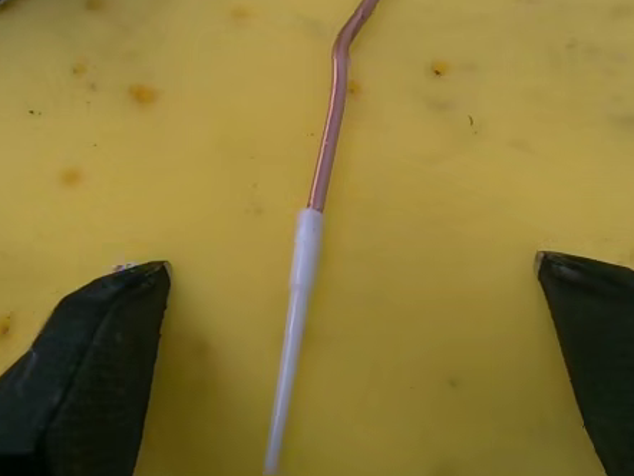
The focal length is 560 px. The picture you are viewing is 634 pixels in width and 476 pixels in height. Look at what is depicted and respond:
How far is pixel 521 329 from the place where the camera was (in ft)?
0.333

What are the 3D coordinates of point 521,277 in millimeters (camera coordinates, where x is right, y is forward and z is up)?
(38, 105, -7)

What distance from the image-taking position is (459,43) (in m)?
0.127

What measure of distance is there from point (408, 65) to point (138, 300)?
7.7 cm

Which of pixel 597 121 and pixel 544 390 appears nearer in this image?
pixel 544 390

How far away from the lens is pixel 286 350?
99 mm

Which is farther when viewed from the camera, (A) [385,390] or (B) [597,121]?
(B) [597,121]

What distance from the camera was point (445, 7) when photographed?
13.1cm

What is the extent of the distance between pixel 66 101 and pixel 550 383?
111 millimetres

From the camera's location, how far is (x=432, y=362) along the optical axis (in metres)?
0.099

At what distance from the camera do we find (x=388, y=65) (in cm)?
12.3

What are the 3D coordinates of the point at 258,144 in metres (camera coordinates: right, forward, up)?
(-0.012, 0.115, 0.019)

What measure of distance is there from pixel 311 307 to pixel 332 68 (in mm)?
54

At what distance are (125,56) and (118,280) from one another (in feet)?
0.198

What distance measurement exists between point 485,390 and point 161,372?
2.19 inches

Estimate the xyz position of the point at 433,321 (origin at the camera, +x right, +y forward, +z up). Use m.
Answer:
(0.021, 0.101, -0.015)

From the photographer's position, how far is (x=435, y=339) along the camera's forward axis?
0.100 metres

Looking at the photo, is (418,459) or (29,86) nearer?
(418,459)

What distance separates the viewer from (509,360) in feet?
0.324

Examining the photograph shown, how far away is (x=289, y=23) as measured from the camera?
0.418ft

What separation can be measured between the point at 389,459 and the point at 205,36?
0.316 ft
